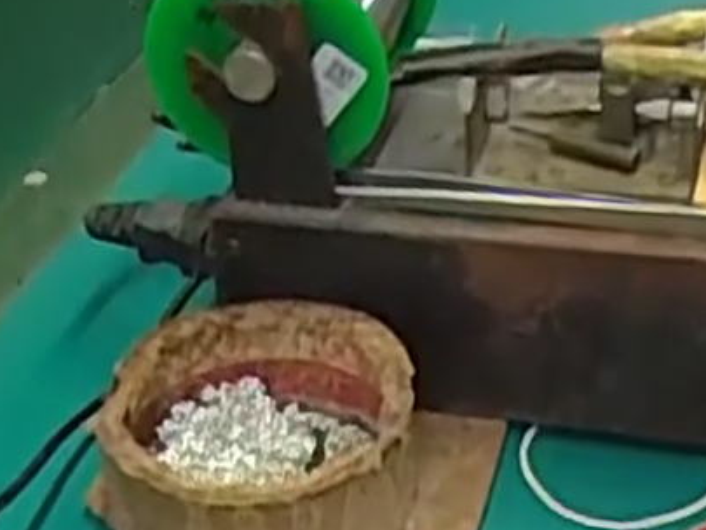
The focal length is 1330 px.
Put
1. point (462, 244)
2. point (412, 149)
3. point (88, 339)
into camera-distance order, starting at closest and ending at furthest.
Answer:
point (462, 244)
point (412, 149)
point (88, 339)

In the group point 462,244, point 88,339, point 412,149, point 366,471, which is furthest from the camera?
point 88,339

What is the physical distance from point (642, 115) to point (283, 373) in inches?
5.18

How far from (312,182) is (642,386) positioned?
0.108m

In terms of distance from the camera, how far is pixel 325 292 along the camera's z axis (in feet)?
1.270

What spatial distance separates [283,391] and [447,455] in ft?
0.179

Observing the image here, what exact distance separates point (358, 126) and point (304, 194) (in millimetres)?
25

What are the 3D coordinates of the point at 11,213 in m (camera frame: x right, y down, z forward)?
(-0.133, -0.020, 0.516)

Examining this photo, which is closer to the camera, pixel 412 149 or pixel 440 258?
pixel 440 258

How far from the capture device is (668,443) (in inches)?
15.36

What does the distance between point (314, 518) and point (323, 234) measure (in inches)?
3.41

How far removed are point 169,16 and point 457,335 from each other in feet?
0.397

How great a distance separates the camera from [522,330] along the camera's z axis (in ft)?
1.231

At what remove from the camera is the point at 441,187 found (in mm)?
374

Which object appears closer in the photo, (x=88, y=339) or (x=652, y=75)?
(x=652, y=75)

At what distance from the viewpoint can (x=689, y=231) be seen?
13.99 inches

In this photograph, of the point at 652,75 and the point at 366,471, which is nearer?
the point at 366,471

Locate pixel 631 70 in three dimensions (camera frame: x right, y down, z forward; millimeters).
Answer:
(79, -55, 380)

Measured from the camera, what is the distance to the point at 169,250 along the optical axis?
0.409 metres

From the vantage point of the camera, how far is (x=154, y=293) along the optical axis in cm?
46.5

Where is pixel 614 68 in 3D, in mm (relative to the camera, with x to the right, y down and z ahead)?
(75, -56, 383)

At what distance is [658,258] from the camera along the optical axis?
0.353 meters

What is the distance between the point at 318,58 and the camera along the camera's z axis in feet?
1.200
